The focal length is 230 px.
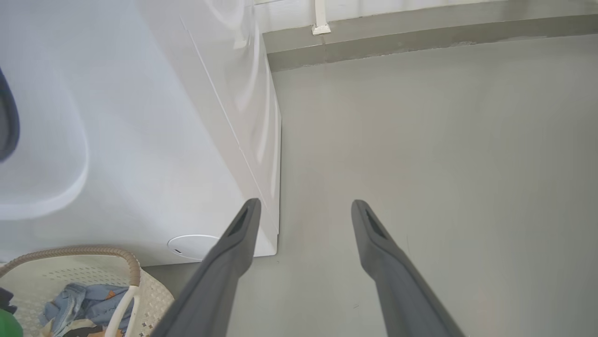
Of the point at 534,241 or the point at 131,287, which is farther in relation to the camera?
the point at 534,241

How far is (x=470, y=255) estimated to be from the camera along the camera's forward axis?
360 millimetres

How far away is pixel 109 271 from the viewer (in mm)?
361

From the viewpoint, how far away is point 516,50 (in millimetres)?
737

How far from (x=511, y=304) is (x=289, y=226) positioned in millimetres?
359

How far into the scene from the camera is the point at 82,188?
233mm

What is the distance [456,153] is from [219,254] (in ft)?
1.85

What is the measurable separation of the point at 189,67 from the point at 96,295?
0.47m

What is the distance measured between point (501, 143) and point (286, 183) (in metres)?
0.48

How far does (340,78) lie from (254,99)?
0.50m

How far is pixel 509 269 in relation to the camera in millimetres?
337

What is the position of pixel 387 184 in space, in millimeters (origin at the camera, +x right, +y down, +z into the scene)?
(182, 33, 471)

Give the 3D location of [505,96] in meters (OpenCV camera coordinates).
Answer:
(0.553, -0.196, 0.589)

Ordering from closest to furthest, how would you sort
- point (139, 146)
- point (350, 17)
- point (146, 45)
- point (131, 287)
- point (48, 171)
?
point (146, 45) < point (139, 146) < point (48, 171) < point (131, 287) < point (350, 17)

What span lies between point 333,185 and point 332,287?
0.20 metres

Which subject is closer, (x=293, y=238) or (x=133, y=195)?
(x=133, y=195)

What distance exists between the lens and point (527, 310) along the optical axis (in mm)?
300

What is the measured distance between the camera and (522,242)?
35.8cm

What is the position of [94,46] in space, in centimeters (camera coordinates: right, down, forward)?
(-12.6, -7.5, 13.2)

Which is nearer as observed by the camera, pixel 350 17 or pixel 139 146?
pixel 139 146

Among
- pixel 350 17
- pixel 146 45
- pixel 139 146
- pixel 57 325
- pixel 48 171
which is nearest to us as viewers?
pixel 146 45

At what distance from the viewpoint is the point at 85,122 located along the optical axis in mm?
171

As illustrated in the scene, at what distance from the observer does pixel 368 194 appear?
0.46 m
